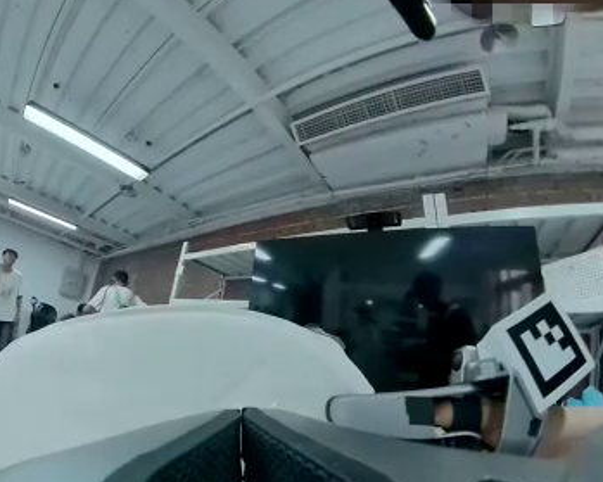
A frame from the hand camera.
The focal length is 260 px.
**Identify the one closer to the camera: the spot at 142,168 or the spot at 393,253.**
the spot at 393,253

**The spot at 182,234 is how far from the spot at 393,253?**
3.1 m

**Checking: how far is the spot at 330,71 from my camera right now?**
1.7 m

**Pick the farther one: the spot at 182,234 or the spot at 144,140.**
the spot at 182,234

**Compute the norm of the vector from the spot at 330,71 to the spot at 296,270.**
1.4 m

